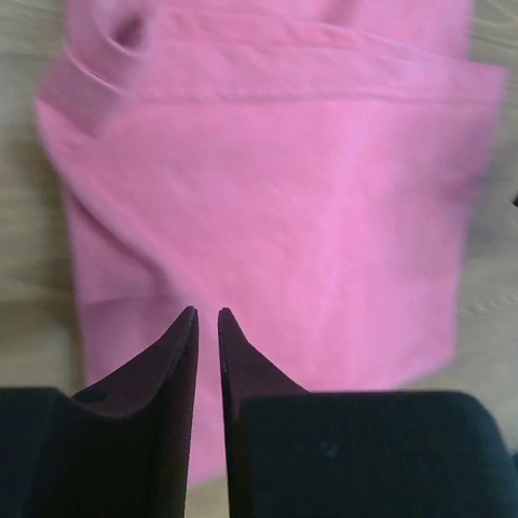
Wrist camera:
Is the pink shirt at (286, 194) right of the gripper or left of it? right
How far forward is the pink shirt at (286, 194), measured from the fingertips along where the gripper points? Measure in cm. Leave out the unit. 6.7
